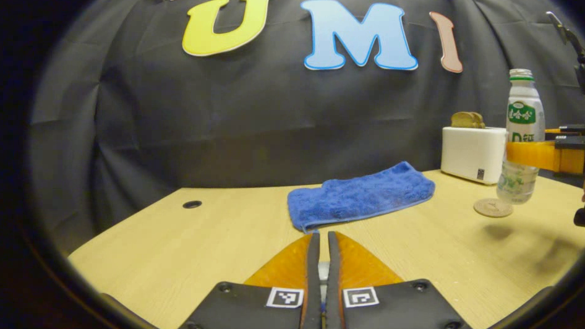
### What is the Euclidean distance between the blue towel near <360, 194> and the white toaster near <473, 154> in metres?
I get 0.357 m.

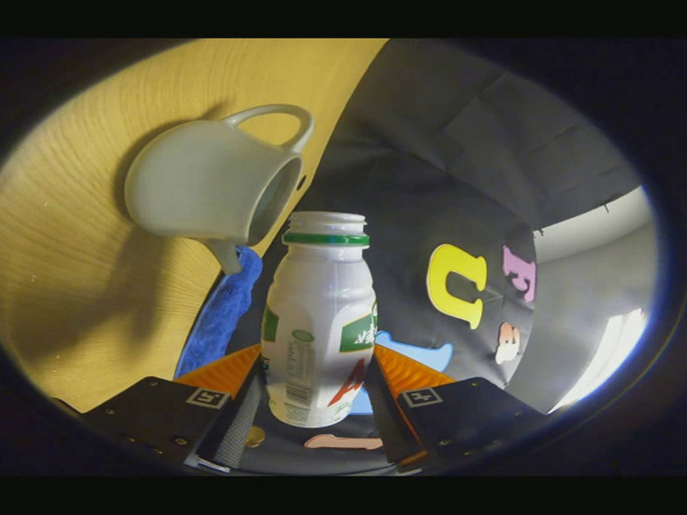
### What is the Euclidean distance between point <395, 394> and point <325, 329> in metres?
I get 0.048 m.

